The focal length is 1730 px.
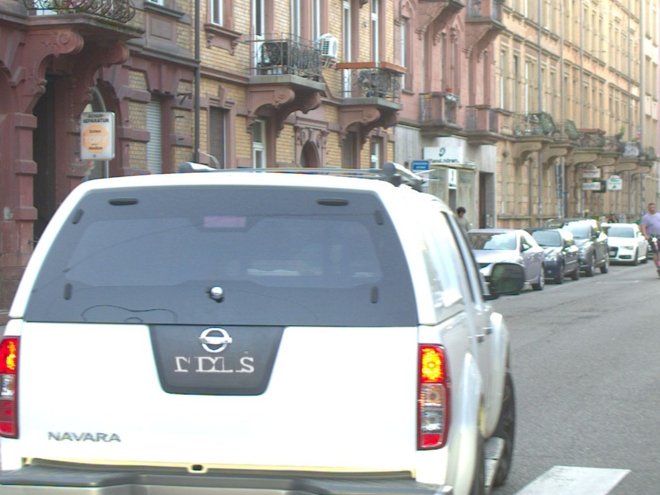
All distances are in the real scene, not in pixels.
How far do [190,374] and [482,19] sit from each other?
4967 centimetres

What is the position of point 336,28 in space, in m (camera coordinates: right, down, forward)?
(0.15, -5.14, 40.98)

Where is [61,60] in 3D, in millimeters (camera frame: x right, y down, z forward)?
(-4031, -2795, 25944)

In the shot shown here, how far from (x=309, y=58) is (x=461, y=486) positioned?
29.6 metres

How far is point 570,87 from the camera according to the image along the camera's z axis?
2806 inches

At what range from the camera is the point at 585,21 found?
7482cm

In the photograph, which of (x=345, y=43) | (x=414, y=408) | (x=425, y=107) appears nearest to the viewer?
(x=414, y=408)

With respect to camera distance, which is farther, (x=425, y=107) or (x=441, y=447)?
(x=425, y=107)

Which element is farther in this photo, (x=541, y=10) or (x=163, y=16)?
(x=541, y=10)

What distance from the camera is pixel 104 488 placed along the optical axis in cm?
621

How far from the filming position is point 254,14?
3541 centimetres

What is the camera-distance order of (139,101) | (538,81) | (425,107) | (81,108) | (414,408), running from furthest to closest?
(538,81)
(425,107)
(139,101)
(81,108)
(414,408)

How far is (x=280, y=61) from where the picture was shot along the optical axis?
122ft

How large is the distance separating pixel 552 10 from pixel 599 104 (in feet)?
37.1

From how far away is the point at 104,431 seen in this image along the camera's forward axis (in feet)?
20.5

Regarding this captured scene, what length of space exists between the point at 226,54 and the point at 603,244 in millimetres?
18338

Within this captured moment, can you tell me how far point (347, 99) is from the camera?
41.0m

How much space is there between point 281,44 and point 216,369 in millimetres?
31300

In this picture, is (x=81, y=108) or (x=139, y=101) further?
(x=139, y=101)

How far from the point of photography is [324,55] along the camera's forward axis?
36.5 m

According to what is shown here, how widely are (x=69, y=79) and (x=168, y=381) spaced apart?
854 inches

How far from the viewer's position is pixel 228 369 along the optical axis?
6190 mm

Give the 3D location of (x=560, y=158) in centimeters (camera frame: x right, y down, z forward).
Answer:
(894, -342, 6772)
